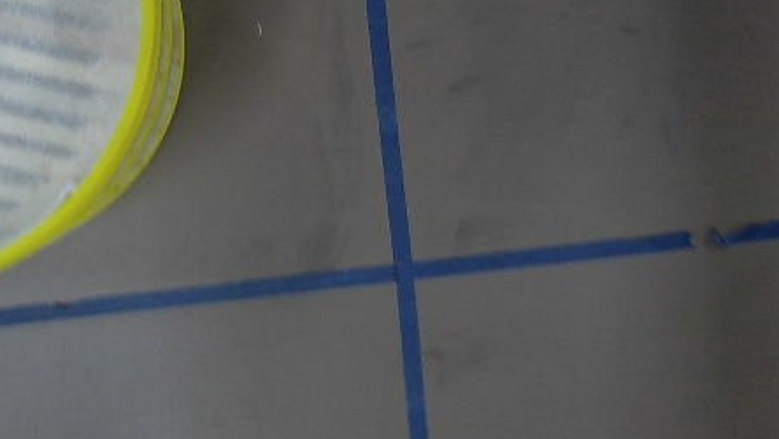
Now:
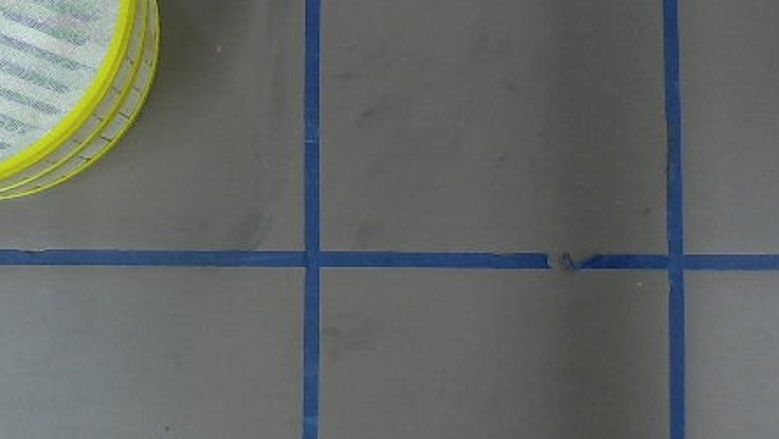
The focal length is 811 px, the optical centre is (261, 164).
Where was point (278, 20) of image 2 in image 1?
out of view
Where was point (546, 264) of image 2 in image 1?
[689, 244]
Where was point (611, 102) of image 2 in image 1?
[756, 37]
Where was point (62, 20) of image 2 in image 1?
[62, 34]
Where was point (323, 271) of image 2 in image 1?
[419, 284]
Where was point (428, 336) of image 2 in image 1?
[552, 347]
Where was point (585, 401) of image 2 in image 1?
[744, 400]
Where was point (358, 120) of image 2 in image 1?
[443, 97]
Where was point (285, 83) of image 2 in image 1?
[346, 62]
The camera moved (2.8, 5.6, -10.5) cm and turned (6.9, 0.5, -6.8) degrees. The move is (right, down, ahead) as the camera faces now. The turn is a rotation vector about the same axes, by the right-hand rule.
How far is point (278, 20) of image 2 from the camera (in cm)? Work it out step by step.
Match in image 1: out of view, so can't triangulate
Estimated depth ~ 53.5 cm
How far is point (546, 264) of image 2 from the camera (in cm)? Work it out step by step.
Match in image 1: (689, 244)
Lens distortion: small
Corrected for the turn = (689, 244) rotated by (-6.9, -0.5, 6.8) degrees = (671, 395)
Disparity in y = 395 - 264 = 131 px
Pixels from centre = 395 - 164 = 231 px
Depth = (focal length * move down - pixels from centre * move ahead) / disparity = (811 * 5.6 - 231 * (-10.5)) / 131 = (4541.6 - (-2425.5)) / 131 = 6967.1 / 131 = 53.2 cm
